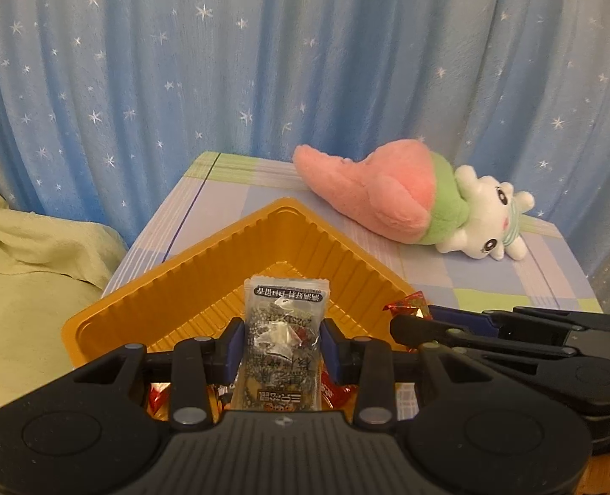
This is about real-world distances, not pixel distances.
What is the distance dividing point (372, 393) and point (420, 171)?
0.343 m

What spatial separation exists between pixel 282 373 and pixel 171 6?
58.7 cm

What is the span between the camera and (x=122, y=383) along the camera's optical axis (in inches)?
2.59

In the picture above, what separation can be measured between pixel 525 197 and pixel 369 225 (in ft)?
0.917

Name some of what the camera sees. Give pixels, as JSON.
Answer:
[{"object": "clear sesame packet", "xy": [285, 315]}]

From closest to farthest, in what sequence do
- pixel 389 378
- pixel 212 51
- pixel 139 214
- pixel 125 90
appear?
1. pixel 389 378
2. pixel 212 51
3. pixel 125 90
4. pixel 139 214

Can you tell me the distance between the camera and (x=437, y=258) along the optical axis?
16.68 inches

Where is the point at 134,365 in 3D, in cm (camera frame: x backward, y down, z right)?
(-7.7, 3.4, -4.8)

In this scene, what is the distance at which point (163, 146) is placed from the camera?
1.990 feet

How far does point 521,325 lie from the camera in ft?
0.494

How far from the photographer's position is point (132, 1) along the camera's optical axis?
0.381m

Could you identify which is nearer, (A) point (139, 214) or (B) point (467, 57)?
(B) point (467, 57)

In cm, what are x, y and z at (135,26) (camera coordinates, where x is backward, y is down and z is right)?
(-41.7, -41.3, -30.6)

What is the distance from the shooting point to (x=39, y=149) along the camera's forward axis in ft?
1.955

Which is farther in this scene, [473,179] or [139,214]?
[139,214]

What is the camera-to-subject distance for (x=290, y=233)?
347 mm

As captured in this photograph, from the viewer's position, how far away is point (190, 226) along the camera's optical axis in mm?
400

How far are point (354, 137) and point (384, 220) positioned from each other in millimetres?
319
